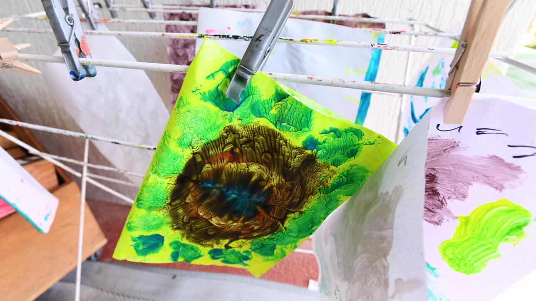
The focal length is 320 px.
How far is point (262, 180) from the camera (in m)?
0.303
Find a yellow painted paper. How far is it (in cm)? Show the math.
Pixel: (244, 173)
Edge pixels: (116, 248), (364, 128)
Span in pixels = sqrt((364 - 116)^2 + (248 - 128)^2) = 276 px
Actual span ≈ 25.0 cm
Depth = focal length * actual span / span in pixels = 320 * 25.0 / 276 = 29.0 cm
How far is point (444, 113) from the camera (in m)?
0.215
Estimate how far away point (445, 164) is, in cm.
26.1
